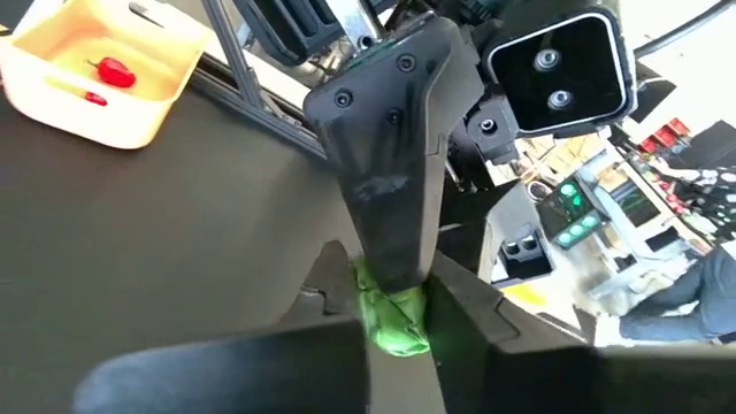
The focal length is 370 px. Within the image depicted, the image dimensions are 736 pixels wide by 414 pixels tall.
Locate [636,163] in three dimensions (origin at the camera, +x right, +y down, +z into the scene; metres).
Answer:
(2.437, -0.390, 3.360)

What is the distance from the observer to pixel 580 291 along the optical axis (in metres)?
3.069

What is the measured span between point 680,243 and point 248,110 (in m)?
3.608

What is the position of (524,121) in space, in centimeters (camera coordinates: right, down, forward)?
(6.8, -3.7, 16.1)

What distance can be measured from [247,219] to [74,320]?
188mm

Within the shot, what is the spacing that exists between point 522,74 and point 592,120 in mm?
35

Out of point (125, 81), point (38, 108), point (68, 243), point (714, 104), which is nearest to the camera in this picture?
point (68, 243)

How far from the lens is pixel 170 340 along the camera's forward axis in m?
0.297

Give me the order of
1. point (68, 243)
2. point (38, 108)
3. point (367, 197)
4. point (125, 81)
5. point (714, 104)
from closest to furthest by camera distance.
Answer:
point (367, 197), point (68, 243), point (38, 108), point (125, 81), point (714, 104)

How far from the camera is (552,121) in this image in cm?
15.7

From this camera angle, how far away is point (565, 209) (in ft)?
11.473

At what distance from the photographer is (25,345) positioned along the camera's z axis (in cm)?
24.6

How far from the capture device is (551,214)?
3.564 m

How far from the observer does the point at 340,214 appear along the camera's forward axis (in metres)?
0.532

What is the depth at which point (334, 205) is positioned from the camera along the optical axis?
537 mm

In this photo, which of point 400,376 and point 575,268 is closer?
point 400,376

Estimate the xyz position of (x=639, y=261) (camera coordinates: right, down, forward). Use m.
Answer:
(2.233, 0.448, 3.038)

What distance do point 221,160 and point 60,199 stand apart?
0.574ft

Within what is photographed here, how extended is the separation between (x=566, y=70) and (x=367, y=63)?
0.084 metres

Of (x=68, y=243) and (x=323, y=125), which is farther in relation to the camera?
(x=68, y=243)

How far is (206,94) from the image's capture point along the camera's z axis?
20.91 inches

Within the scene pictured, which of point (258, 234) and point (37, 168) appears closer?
point (37, 168)

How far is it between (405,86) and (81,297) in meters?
0.304
